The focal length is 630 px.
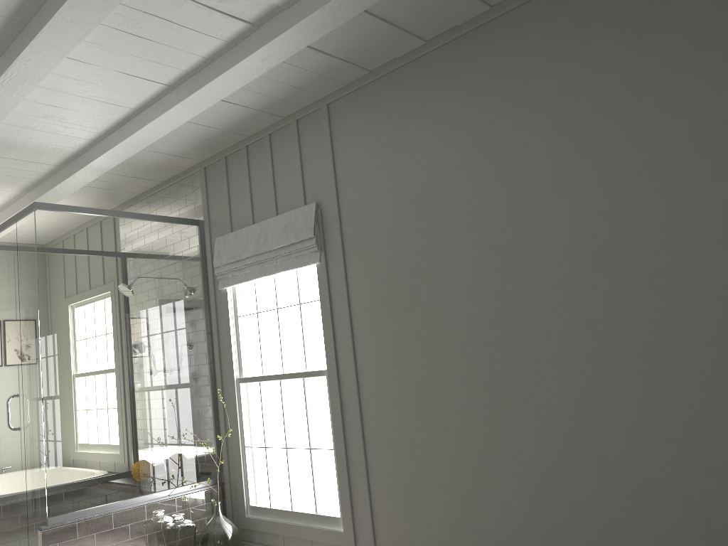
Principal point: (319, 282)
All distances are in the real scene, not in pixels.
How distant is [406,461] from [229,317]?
5.53ft

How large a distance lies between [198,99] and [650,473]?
9.08 feet

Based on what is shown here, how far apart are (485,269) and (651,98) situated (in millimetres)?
980

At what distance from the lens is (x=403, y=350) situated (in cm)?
331

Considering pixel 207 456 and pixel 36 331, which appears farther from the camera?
pixel 207 456

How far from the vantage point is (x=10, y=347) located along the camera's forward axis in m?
4.07

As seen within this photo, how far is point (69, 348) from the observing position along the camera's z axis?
12.6ft

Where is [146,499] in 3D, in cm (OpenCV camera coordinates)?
(-111, 138, 401)

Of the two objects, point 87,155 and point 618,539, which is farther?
point 87,155

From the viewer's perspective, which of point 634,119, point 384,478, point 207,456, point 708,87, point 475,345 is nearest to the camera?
point 708,87

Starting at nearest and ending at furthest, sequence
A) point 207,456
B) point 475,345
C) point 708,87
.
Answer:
point 708,87 < point 475,345 < point 207,456

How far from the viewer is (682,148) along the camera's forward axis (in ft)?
7.84

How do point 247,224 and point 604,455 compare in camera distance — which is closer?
point 604,455

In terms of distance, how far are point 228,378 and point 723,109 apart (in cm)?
323

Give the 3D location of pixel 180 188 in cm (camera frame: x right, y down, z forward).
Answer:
(-109, -74, 488)

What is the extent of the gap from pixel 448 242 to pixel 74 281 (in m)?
2.32

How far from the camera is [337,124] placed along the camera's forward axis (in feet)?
12.1

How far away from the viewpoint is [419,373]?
3.23 metres

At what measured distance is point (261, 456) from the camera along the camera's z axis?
13.6ft

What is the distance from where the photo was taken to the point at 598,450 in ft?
8.47

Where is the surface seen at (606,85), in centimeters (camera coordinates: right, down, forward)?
(118, -81, 259)

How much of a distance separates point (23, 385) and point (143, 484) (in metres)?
0.97

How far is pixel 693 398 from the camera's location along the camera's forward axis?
2344 mm
